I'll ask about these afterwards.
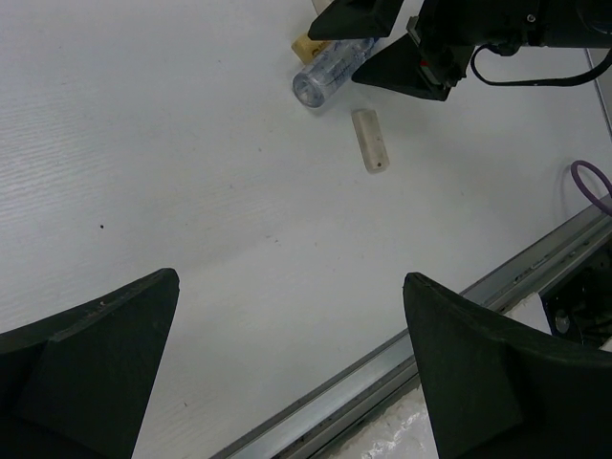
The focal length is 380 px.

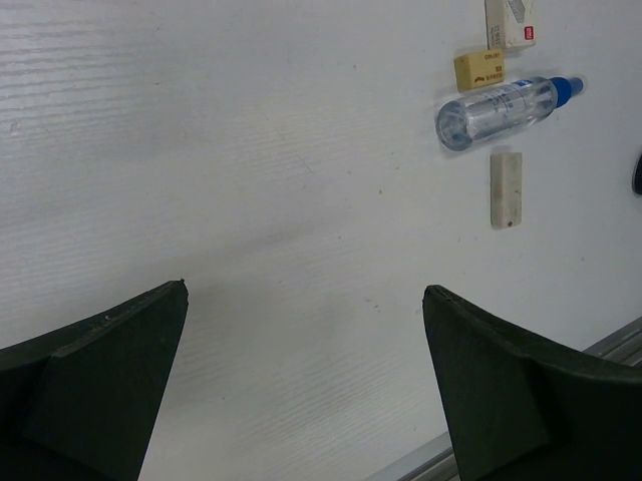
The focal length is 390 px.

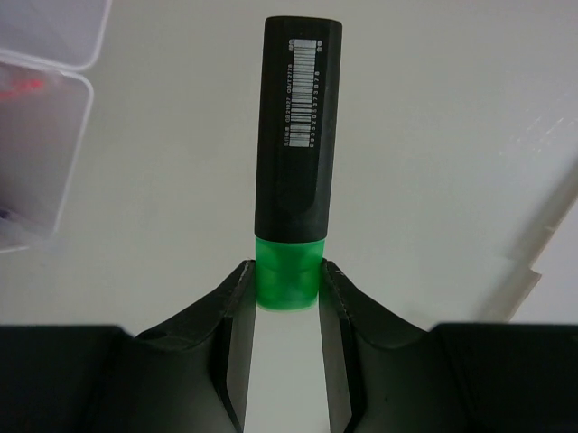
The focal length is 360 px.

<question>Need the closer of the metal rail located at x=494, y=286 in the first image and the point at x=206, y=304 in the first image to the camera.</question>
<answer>The point at x=206, y=304 in the first image.</answer>
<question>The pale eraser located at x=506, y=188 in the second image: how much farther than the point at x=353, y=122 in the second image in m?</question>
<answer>0.050 metres.</answer>
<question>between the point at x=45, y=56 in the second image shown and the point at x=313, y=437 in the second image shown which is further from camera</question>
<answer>The point at x=313, y=437 in the second image shown.</answer>
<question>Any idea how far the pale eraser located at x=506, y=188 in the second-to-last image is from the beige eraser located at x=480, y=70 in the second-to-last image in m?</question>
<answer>0.083 metres.</answer>
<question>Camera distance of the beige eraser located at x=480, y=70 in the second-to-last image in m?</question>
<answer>0.253 metres.</answer>
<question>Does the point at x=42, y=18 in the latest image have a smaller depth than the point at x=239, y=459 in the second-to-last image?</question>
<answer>Yep.</answer>
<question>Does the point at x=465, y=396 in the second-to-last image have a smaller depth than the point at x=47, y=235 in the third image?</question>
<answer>Yep.</answer>
